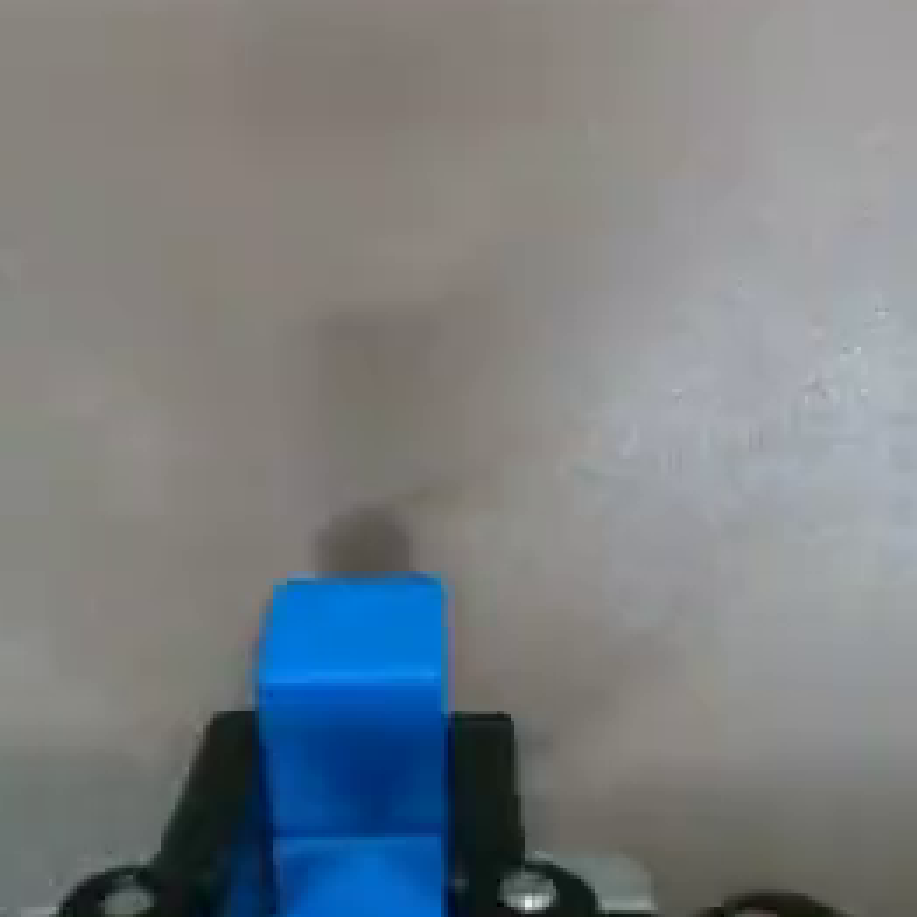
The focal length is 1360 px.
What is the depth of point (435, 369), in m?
0.153
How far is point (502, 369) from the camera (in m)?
0.154
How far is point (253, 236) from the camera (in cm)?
14.7
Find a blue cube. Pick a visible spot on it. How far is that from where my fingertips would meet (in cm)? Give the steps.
Where the fingertips would meet: pixel (371, 771), depth ≈ 15.6 cm
Blue cube: pixel (355, 677), depth ≈ 13.3 cm
Forward = object depth − fingertip depth = 13.3 − 15.6 = -2.3 cm
Right of the fingertips ≈ 0.0 cm
Down from the fingertips ≈ -1.7 cm
Straight-line distance = √(forward² + right² + down²) = √((-2.3)² + 0.0² + (-1.7)²) = 2.9 cm
